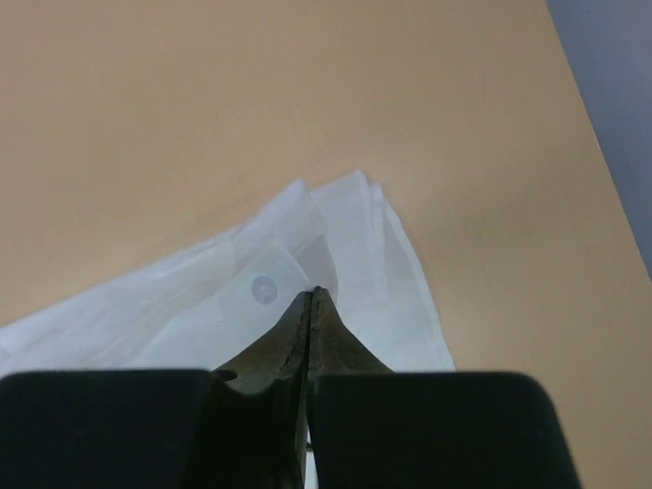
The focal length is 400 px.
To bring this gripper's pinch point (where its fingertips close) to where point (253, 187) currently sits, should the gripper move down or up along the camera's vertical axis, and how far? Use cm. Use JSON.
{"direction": "up", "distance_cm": 6.8}

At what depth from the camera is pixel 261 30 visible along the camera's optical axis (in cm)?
33.6

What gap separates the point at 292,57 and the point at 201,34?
0.078m

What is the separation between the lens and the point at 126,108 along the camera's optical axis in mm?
327

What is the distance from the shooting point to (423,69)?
0.344 m

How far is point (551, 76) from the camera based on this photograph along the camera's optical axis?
35.1 cm

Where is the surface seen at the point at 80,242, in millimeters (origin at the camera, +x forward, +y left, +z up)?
(321, 199, 4)

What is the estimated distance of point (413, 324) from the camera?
0.334m

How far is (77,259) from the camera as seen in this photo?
1.051ft

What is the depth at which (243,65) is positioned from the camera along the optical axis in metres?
0.334

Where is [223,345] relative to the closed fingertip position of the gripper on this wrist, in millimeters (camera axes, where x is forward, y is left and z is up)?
(174, 79, -60)

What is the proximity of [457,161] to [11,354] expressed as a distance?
1.274 ft

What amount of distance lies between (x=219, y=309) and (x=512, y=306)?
247mm

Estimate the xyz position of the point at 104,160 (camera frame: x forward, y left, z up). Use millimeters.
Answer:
(324, 181, 71)

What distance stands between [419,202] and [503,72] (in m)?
0.137

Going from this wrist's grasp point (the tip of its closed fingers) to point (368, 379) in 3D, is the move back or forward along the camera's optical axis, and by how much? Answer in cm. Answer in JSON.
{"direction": "back", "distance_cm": 11.6}

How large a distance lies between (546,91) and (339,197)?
207mm

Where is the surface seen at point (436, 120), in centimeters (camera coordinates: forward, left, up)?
(34.4, -9.3, 10.8)

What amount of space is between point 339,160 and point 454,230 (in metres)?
0.114

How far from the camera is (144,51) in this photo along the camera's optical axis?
329mm

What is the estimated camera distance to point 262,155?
1.093ft

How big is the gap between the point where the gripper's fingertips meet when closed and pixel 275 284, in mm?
183
